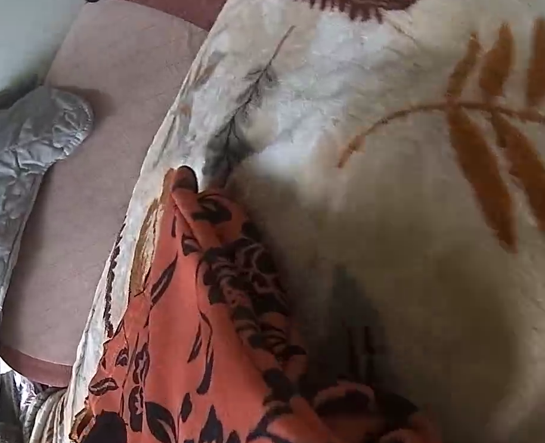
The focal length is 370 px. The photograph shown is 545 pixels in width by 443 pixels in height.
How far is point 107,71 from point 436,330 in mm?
523

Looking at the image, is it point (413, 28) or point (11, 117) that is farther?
point (11, 117)

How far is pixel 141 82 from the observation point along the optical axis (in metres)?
0.474

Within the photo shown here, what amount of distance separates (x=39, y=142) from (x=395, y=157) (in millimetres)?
470

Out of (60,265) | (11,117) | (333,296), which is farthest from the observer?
(60,265)

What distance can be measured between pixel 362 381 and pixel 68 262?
1.756ft

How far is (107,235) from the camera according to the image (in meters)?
0.525

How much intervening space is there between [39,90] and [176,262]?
19.36 inches

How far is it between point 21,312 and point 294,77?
57.4 centimetres

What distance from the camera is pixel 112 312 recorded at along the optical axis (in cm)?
37.3

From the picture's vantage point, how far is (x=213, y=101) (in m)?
0.314

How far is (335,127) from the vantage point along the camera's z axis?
13.9 cm

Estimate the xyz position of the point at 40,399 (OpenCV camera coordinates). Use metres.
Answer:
(-0.479, 0.344, 0.577)

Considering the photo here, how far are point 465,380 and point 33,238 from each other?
578 millimetres

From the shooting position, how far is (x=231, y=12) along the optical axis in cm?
38.9

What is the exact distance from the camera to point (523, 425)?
62mm

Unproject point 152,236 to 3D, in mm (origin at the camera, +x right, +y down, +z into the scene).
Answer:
(-112, 12, 336)

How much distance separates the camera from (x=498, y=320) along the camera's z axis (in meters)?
0.076

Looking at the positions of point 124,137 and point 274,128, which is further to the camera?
point 124,137

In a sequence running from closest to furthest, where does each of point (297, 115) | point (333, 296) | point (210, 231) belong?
point (333, 296) → point (210, 231) → point (297, 115)

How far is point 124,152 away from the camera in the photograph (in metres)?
0.496

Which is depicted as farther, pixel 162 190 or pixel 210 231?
pixel 162 190

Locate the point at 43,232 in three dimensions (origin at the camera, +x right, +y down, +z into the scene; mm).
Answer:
(-344, -1, 484)
